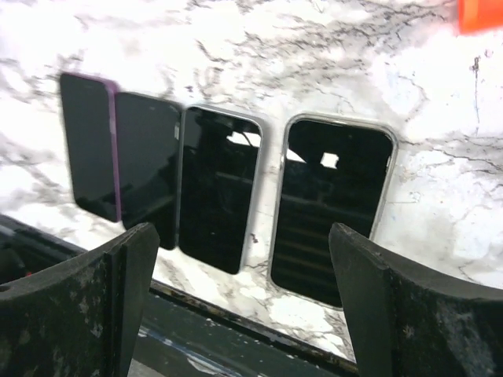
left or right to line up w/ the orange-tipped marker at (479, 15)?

right

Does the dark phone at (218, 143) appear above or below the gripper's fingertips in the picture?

above

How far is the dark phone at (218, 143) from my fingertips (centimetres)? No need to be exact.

11 cm

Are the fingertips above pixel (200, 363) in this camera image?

yes

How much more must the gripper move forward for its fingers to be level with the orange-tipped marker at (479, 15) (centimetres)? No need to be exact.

9 cm

